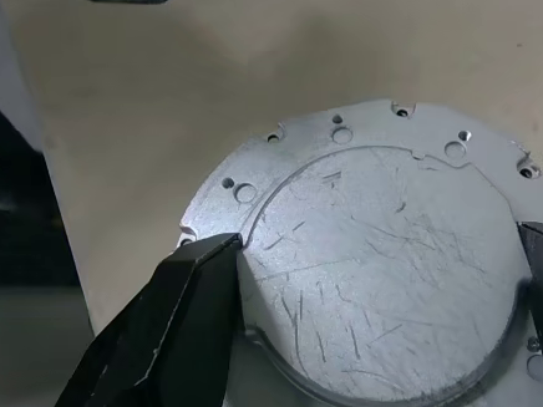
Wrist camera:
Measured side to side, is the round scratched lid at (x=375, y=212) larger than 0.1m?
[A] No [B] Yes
[A]
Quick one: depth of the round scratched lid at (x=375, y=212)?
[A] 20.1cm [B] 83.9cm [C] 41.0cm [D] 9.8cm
[D]
